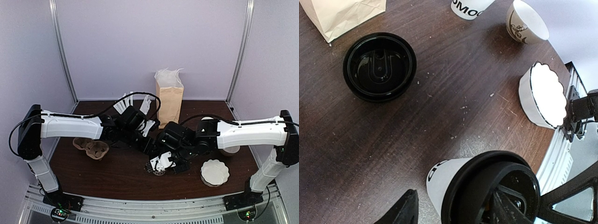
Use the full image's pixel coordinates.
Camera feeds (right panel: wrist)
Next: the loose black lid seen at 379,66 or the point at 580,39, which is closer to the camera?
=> Should be the loose black lid seen at 379,66.
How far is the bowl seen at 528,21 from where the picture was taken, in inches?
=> Estimated at 12.2 in.
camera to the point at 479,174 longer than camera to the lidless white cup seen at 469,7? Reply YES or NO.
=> NO
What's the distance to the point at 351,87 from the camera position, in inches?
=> Close to 5.8 in.
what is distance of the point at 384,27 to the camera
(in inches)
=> Approximately 8.1 in.
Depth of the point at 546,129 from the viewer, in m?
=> Roughly 0.311 m from the viewpoint.
